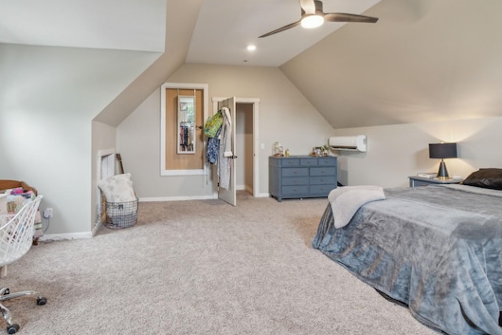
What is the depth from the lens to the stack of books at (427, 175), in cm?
414.8
